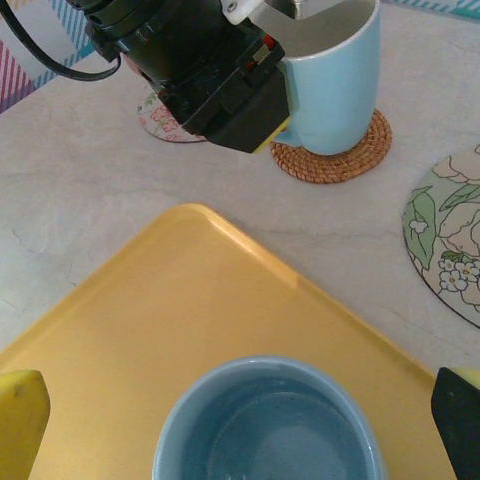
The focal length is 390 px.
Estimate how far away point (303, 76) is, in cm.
24.7
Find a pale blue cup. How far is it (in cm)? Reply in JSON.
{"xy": [262, 417], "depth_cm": 23.5}
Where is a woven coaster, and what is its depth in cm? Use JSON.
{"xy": [311, 167], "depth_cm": 34.3}
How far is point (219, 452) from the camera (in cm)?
22.9
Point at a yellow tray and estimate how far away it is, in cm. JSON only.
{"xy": [193, 297], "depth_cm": 30.1}
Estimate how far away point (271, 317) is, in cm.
27.6
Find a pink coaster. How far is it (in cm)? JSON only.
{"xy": [160, 124], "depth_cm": 43.4}
